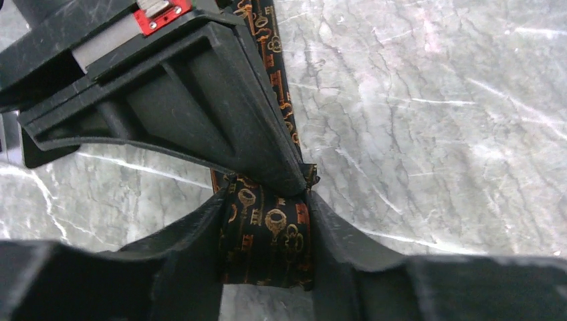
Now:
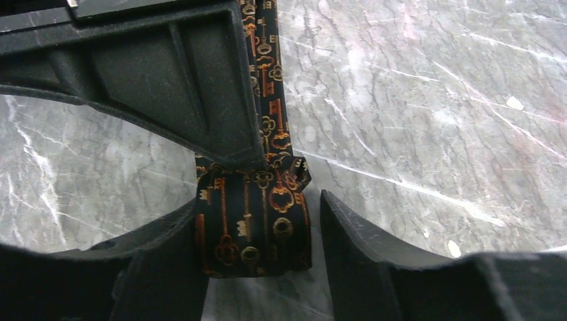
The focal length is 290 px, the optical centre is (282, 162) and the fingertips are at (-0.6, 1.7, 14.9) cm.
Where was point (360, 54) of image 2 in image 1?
[373, 85]
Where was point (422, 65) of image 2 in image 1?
[453, 85]
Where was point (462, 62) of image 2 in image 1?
[507, 71]
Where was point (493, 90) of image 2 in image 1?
[555, 103]
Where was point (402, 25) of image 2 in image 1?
[422, 36]
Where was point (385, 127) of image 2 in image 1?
[410, 175]
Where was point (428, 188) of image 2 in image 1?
[471, 249]
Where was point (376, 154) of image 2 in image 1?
[402, 210]
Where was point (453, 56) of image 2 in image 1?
[494, 65]
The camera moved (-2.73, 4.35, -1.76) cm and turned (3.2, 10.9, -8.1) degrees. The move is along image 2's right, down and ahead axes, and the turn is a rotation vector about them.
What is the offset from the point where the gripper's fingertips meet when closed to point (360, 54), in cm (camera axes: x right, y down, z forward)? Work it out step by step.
Same point in image 1: (373, 85)
Lens distortion: small
With the camera's turn undone = (373, 85) rotated by (-3.2, -10.9, 8.1) degrees = (323, 114)
Parallax in y = 114 - 54 = 60 px
Pixels from centre = 114 - 162 = -48 px
Depth = (focal length × move down - pixels from centre × move ahead) / parallax = (290 × 4.35 - (-48) × (-1.76)) / 60 = (1261.5 - 84.48) / 60 = 1177.02 / 60 = 19.6 cm
Right of the camera = (x - centre x) × depth / focal length = (360 - 282) × 19.6 / 290 = 5.3 cm
Down from the camera = (y - centre y) × depth / focal length = (54 - 162) × 19.6 / 290 = -7.3 cm
Offset = (right, down, depth) - fingertips = (5.3, -7.3, 19.6) - (-0.6, 1.7, 14.9) = (5.9, -9.0, 4.7) cm
Between the fingers? no
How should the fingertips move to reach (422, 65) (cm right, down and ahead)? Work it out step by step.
Same point in image 1: (453, 85)
Lens distortion: small
With the camera's turn undone = (453, 85) rotated by (-3.2, -10.9, 8.1) degrees = (391, 127)
Parallax in y = 127 - 65 = 62 px
Pixels from centre = 127 - 162 = -35 px
Depth = (focal length × move down - pixels from centre × move ahead) / parallax = (290 × 4.35 - (-35) × (-1.76)) / 62 = (1261.5 - 61.6) / 62 = 1199.9 / 62 = 19.4 cm
Right of the camera ≈ 9.5 cm
Down from the camera ≈ -6.6 cm
Offset = (right, down, depth) - fingertips = (9.5, -6.6, 19.4) - (-0.6, 1.7, 14.9) = (10.1, -8.3, 4.5) cm
Between the fingers? no
